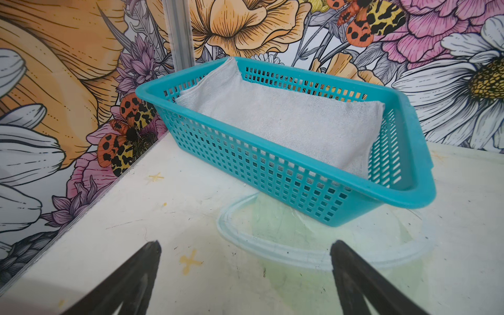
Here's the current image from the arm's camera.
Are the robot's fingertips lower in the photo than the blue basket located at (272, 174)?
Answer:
Yes.
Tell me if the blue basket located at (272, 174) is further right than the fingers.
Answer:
yes
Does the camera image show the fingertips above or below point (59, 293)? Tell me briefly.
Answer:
The fingertips appear above point (59, 293) in the camera image.
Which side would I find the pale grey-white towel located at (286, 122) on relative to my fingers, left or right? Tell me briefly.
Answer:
Confirmed: right.
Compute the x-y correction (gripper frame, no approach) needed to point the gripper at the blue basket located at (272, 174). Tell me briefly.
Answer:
Go 33 millimeters to the right and 28 millimeters down.
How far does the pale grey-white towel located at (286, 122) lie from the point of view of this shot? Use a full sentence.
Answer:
The pale grey-white towel located at (286, 122) sits about 322 millimeters away.
